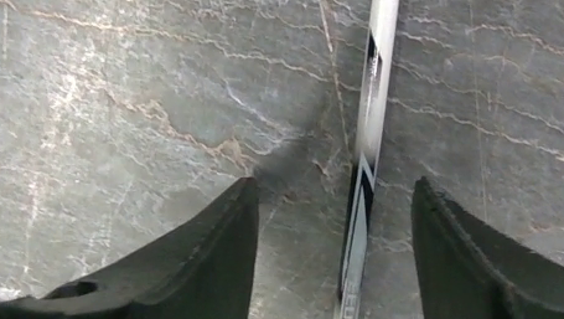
| depth of the spot at pixel column 86, row 173 | 15.8cm |
| sensor-to-spot at pixel column 87, row 267 distance | 16.6cm |
| the spot at pixel column 282, row 45 distance to camera | 14.5cm |
| the spot at pixel column 172, row 20 range from camera | 14.5cm |
